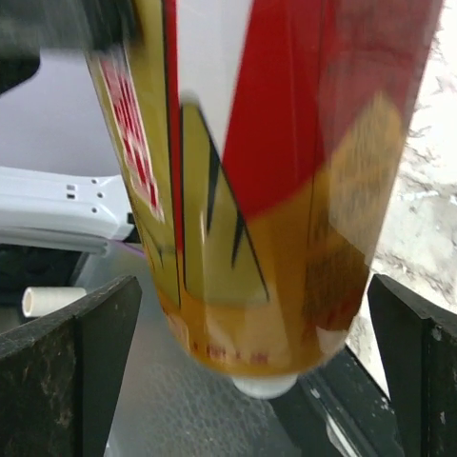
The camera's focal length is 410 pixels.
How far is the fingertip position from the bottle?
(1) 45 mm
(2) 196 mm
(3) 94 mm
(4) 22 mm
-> 3
